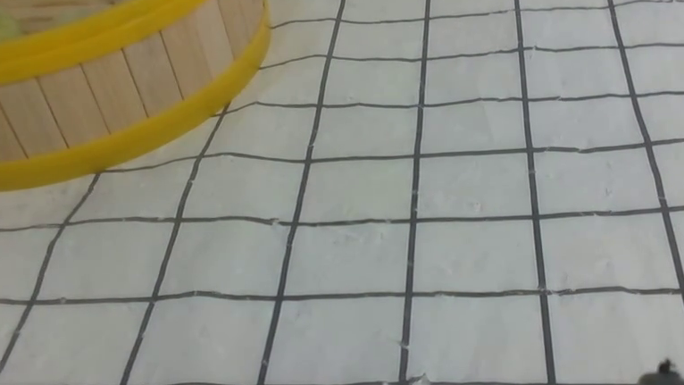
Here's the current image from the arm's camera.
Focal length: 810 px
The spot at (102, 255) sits 33.9 centimetres from the camera.
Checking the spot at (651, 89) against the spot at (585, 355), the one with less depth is the spot at (585, 355).
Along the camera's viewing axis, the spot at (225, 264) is 32.4 centimetres out.
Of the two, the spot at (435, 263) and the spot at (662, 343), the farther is the spot at (435, 263).
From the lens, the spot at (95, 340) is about 30.4 centimetres away.
